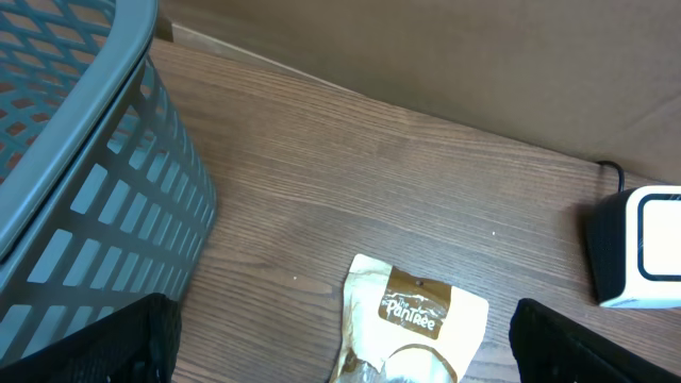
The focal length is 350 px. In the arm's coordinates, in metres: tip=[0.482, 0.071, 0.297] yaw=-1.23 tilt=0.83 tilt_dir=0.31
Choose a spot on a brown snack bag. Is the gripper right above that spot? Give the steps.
Brown snack bag: at (415, 319)
Spot straight below the gripper: (331, 325)
Gap right in the image ≈ 0.086 m
Gap up in the image ≈ 0.006 m
Image right, in the arm's axes = (cos(yaw), sin(yaw)) = (cos(-1.23), sin(-1.23)) = (0.334, -0.942)
Image up, in the arm's axes = (-sin(yaw), cos(yaw)) = (0.942, 0.334)
Move = gap right × image right + gap up × image up = 0.086 × (0.334, -0.942) + 0.006 × (0.942, 0.334) = (0.034, -0.079) m
Target = tip + move = (0.482, 0.071) + (0.034, -0.079) = (0.516, -0.008) m
Distance to move = √(0.034² + (-0.079)²) = 0.086 m
Lined up (within 0.02 m)? 0.086 ≥ 0.02, so no
